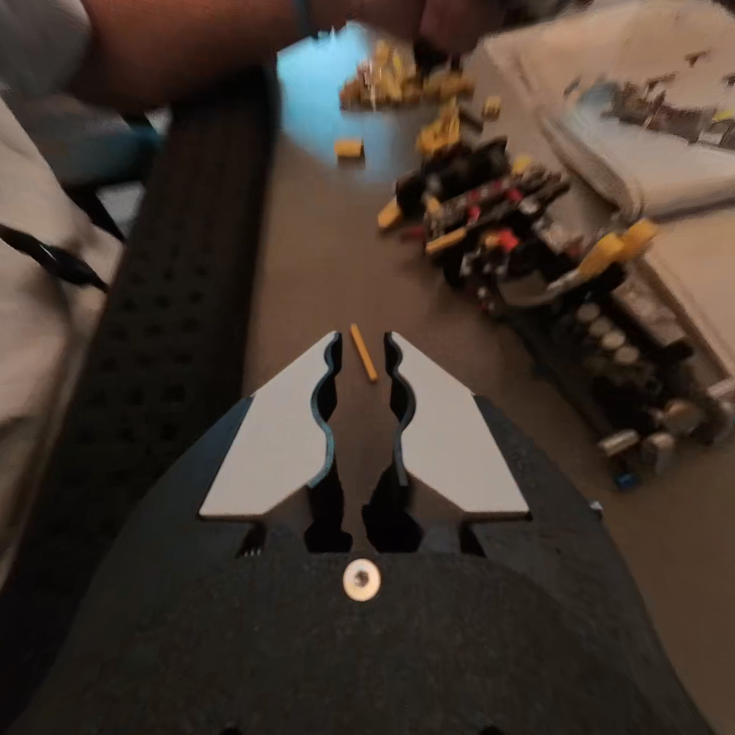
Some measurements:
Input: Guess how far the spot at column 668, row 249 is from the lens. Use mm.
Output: 192
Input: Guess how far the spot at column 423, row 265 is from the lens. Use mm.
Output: 214
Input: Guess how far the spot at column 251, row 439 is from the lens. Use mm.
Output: 80
